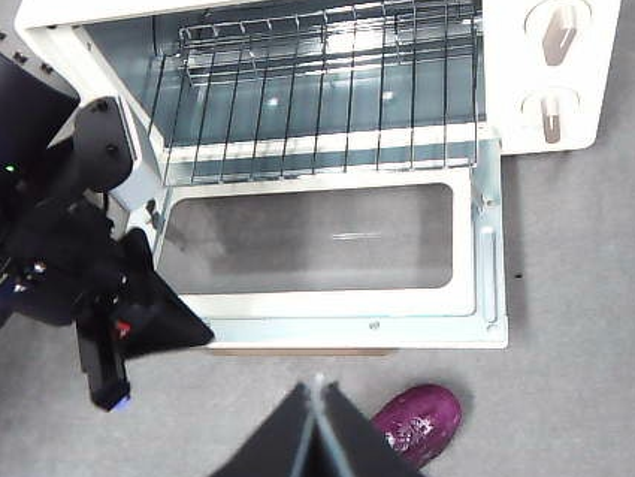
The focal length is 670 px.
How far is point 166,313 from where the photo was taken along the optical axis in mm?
387

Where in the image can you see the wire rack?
(326,66)

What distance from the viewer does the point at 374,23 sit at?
57.1cm

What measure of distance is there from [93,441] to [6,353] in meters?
0.117

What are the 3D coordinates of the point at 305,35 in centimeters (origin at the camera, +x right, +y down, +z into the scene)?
(-1.0, -17.2, 57.9)

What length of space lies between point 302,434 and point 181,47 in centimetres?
52.4

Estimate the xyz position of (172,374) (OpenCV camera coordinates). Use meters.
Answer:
(-0.110, 0.104, 0.510)

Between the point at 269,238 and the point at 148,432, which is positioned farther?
the point at 269,238

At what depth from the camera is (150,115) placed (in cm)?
50.7

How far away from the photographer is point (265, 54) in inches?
22.89

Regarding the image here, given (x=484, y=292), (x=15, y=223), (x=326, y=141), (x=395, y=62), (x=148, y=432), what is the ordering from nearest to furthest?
(x=15, y=223) → (x=484, y=292) → (x=148, y=432) → (x=326, y=141) → (x=395, y=62)

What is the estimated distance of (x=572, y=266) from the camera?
19.03 inches

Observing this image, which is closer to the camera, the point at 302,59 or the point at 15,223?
the point at 15,223

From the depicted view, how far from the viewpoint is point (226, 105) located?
56.0cm

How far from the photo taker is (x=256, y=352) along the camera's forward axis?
49.5 cm

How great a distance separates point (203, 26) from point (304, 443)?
50.9 cm

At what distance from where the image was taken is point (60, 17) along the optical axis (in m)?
0.416

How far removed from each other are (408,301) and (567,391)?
0.119 meters
